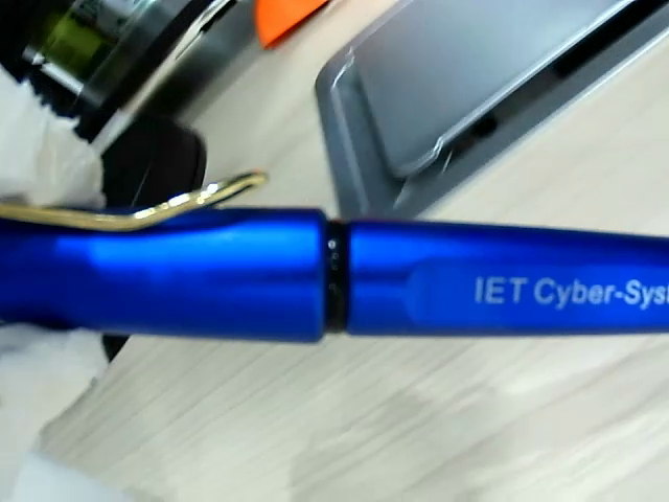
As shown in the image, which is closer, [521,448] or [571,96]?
[521,448]

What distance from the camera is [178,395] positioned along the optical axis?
0.20m

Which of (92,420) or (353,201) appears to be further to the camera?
(92,420)

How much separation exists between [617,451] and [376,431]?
0.191 ft

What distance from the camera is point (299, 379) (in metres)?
0.16

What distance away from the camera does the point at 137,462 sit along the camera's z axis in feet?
0.67

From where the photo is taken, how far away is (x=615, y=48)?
13.6 centimetres

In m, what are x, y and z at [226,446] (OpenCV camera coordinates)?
(-0.040, 0.053, 0.172)

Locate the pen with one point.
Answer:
(439, 278)

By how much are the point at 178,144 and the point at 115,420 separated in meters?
0.13

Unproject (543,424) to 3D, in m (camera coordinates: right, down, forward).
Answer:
(0.033, 0.029, 0.107)

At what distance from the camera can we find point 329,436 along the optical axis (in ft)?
0.47

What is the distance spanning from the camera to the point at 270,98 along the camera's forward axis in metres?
0.27

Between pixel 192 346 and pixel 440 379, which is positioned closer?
pixel 440 379

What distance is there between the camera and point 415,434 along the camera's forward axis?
12.7cm

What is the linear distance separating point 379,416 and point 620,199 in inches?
2.79

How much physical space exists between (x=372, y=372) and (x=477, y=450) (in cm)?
3.8

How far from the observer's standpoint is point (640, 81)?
0.412ft

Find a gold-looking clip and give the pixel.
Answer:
[158,210]
